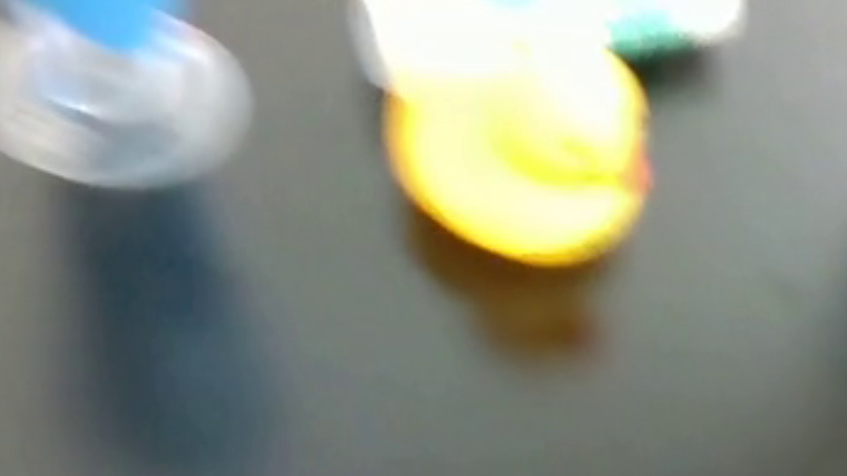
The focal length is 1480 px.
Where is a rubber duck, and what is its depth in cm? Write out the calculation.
Pixel: (523, 157)
Edges: (518, 50), (518, 259)
Size in pixels = 259 - 50 = 209 px
Actual size ≈ 4.1 cm
Distance = focal length * actual size / size in pixels = 1480 * 4.1 / 209 = 29.0 cm
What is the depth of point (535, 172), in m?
0.288
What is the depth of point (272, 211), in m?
0.309
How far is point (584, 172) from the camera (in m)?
0.284
